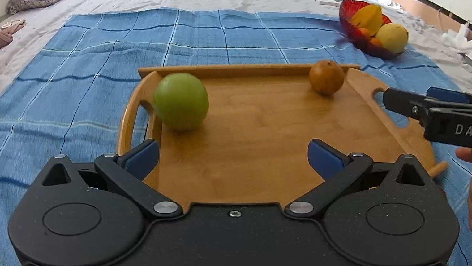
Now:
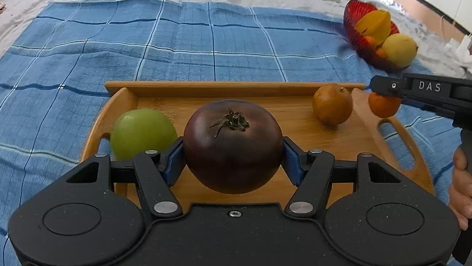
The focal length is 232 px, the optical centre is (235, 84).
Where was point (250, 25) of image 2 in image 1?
[257, 26]
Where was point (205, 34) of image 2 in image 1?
[218, 34]
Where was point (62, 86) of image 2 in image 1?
[97, 75]
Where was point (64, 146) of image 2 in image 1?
[103, 117]
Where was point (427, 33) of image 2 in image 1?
[424, 27]
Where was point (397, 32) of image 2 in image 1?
[389, 22]
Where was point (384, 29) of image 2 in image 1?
[376, 21]
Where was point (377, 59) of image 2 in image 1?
[372, 47]
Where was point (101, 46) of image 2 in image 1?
[129, 45]
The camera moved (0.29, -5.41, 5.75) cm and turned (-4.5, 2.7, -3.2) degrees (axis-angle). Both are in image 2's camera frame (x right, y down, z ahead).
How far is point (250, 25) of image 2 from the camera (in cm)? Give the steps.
Match in image 1: (257, 26)
Lens distortion: small
With the camera's turn undone = (257, 26) rotated by (4.5, -2.7, 3.2) degrees = (250, 8)
Shift in y = 8 - 25 = -17 px
Pixels from centre = 8 - 84 = -76 px
Depth = (focal length * move down - pixels from centre * move ahead) / shift = (232 * (-5.41) - (-76) * 5.75) / (-17) = (-1255.12 - (-437)) / (-17) = -818.12 / (-17) = 48.1 cm
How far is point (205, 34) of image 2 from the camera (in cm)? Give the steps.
Match in image 1: (218, 34)
Lens distortion: small
With the camera's turn undone = (218, 34) rotated by (4.5, -2.7, 3.2) degrees = (210, 13)
Shift in y = 13 - 34 = -21 px
Pixels from centre = 13 - 84 = -71 px
Depth = (focal length * move down - pixels from centre * move ahead) / shift = (232 * (-5.41) - (-71) * 5.75) / (-21) = (-1255.12 - (-408.25)) / (-21) = -846.87 / (-21) = 40.3 cm
